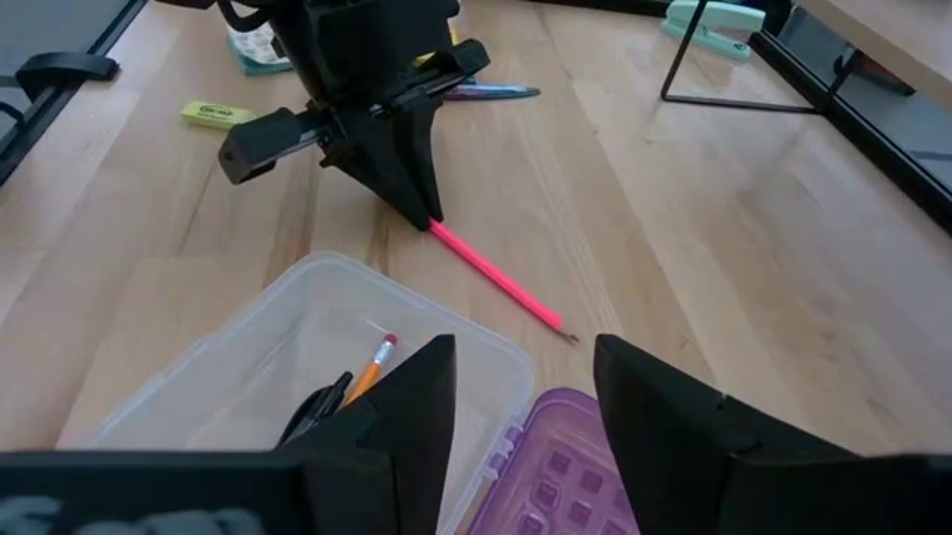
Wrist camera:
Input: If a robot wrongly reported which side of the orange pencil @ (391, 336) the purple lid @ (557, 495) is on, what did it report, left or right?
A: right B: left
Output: B
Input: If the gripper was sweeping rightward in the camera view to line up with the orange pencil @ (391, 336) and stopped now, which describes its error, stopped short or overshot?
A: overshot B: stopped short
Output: A
